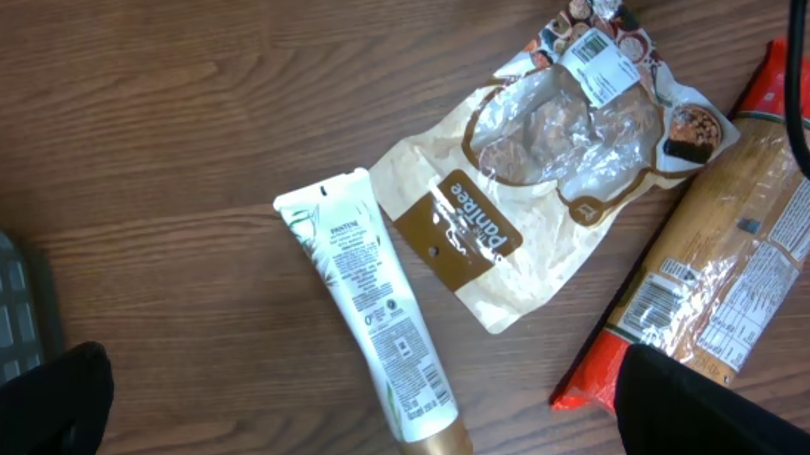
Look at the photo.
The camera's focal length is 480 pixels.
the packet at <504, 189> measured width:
134 mm.
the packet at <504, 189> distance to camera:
335 mm.
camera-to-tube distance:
346 mm.
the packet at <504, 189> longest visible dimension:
217 mm.
